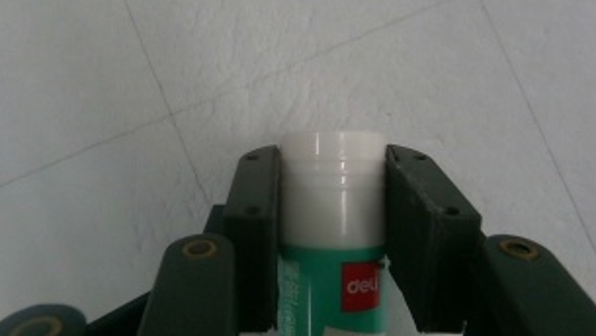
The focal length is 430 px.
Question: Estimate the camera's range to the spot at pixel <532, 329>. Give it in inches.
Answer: 2.1 in.

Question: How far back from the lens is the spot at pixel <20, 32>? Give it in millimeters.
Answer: 115 mm.

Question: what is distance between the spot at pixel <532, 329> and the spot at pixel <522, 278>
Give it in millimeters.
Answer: 11 mm.

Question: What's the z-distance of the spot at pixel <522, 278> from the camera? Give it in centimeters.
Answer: 6.4 cm.

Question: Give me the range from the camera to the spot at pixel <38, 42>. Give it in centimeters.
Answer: 11.5 cm.

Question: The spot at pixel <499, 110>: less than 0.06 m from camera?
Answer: No.

